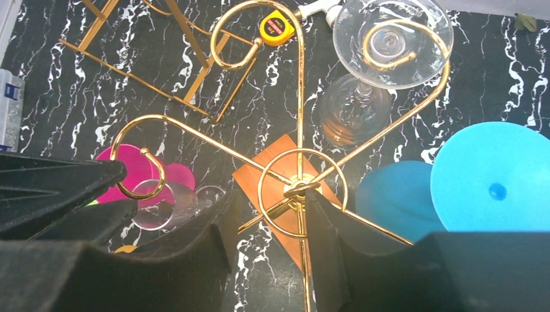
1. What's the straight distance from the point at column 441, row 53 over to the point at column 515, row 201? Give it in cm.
9.2 cm
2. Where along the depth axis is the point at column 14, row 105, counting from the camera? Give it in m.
Depth: 0.539 m.
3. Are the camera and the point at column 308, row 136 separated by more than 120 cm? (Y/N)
N
